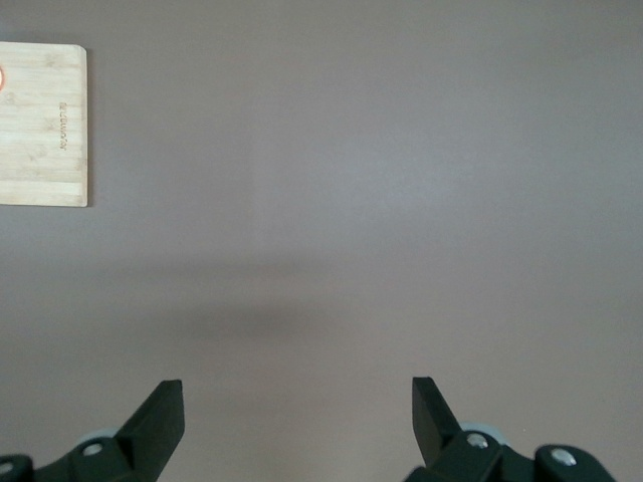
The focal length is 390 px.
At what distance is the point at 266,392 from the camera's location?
0.626m

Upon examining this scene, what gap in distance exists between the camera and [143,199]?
60.6 centimetres

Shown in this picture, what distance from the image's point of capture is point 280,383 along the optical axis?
62.5 cm

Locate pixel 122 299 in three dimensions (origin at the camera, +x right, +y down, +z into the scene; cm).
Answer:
(-32.3, 9.1, 61.8)

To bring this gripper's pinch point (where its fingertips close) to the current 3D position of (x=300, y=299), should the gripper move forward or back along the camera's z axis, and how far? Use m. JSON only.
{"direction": "forward", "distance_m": 0.451}

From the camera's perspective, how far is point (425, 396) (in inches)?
5.24

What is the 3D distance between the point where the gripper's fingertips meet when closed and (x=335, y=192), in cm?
46.1

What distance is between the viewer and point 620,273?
60.5cm

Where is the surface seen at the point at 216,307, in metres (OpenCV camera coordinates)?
(-0.171, 0.104, 0.617)

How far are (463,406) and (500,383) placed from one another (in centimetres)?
7.0

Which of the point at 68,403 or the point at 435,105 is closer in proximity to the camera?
the point at 435,105

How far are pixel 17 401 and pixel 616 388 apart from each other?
3.185ft

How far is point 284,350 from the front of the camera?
24.44 inches

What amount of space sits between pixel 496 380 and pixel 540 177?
1.075 feet

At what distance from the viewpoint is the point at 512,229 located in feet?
1.978

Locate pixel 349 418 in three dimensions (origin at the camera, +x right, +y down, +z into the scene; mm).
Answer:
(41, 285, 627)

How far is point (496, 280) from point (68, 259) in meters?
0.679

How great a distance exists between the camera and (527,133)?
0.592 m

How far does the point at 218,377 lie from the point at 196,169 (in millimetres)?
333

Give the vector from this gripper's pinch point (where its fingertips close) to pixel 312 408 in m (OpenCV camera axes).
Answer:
(-0.007, 0.208, 0.463)

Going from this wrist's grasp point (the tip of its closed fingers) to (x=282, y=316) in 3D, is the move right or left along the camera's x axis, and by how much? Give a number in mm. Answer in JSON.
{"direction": "left", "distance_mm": 54}

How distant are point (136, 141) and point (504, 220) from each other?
0.586 meters

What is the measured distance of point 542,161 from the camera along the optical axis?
0.595m
